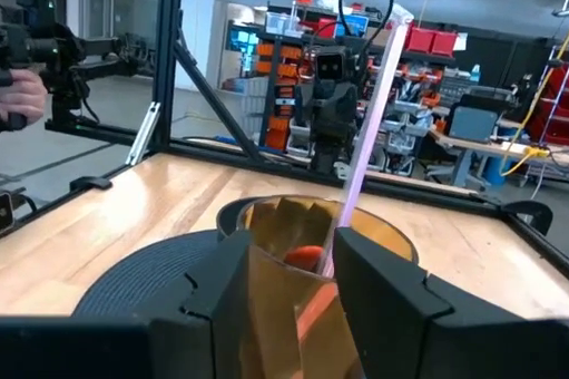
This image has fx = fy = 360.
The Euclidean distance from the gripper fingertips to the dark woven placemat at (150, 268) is 0.317 metres.
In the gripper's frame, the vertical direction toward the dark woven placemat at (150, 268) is down.
